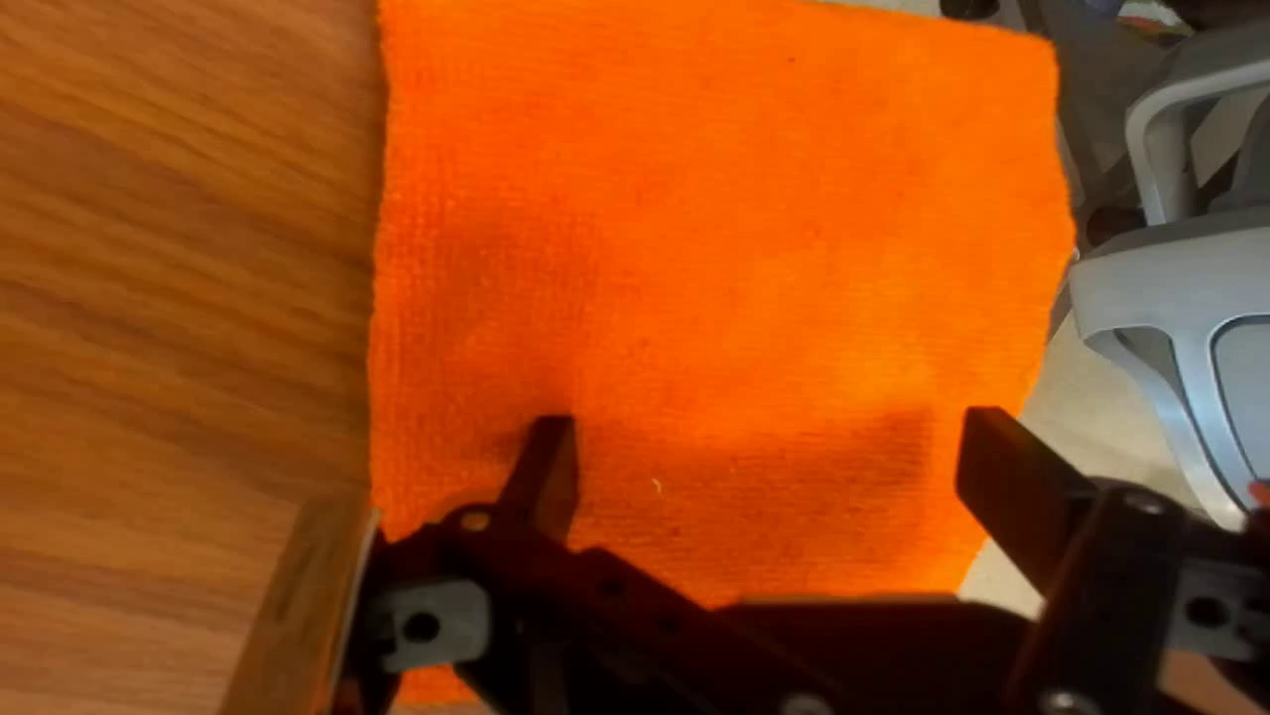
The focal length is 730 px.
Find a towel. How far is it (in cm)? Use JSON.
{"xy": [714, 247], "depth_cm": 16.1}
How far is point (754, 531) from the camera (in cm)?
17.3
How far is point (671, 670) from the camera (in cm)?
7.8
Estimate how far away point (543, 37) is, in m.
0.147
